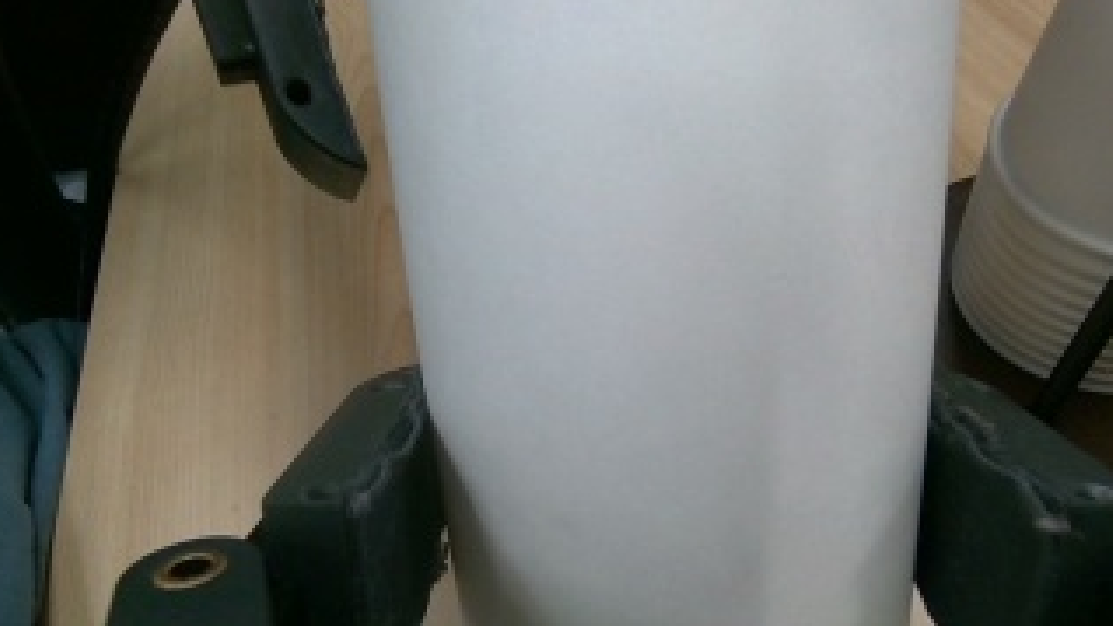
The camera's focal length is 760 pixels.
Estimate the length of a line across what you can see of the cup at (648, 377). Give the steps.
Real size ~ 5.1 cm
Endpoints: (425, 377), (929, 377)
Size in pixels = 929 - 425 = 504 px
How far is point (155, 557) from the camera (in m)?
0.066
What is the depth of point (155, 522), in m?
0.241
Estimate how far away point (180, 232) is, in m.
0.322
